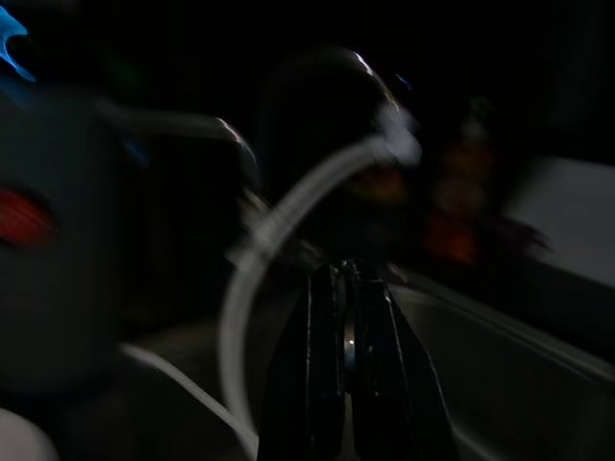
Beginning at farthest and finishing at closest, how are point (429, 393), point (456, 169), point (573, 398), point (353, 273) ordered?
point (456, 169)
point (573, 398)
point (353, 273)
point (429, 393)

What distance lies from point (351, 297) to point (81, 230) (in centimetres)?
27.9

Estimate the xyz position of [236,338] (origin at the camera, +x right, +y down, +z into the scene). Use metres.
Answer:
(-0.065, 0.102, 0.355)

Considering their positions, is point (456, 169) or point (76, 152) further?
point (456, 169)

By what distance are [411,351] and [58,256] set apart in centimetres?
29.9

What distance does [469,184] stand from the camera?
0.649m

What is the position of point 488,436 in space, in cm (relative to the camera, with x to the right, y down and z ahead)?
(25.5, 30.0, 54.9)

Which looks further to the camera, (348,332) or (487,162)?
(487,162)

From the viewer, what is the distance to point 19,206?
0.264m

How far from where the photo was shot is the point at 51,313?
0.304 m

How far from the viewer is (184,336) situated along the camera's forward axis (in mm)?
440

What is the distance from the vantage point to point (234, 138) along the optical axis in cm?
29.8

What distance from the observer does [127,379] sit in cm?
38.3

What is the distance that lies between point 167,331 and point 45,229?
7.86 inches

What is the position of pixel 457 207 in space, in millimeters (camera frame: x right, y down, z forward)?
(252, -30, 660)

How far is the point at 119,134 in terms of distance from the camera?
0.310 metres

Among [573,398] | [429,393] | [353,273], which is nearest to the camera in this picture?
[429,393]

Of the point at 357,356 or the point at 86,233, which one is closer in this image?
the point at 357,356

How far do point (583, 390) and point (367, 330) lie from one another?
1.751 feet

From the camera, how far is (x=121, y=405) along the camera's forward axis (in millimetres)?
371

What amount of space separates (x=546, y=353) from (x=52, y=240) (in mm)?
563

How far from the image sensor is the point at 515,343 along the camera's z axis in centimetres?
52.4
